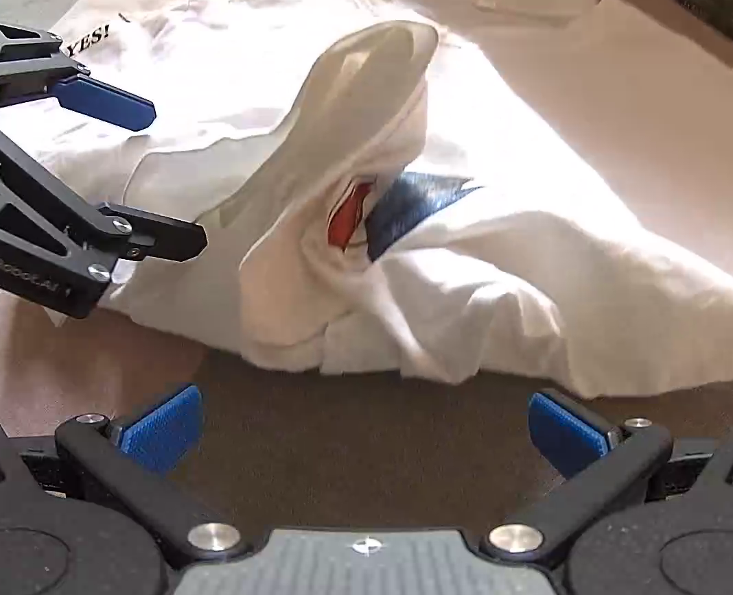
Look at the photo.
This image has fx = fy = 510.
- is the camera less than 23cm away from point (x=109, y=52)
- No
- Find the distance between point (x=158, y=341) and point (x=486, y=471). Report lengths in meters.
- roughly 0.161m
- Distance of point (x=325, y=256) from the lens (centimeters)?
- I'd estimate 16.3cm.
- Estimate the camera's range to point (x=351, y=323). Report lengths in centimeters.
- About 18.6cm from the camera.
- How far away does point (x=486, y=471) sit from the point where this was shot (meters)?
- About 0.194m from the camera.
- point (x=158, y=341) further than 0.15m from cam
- Yes
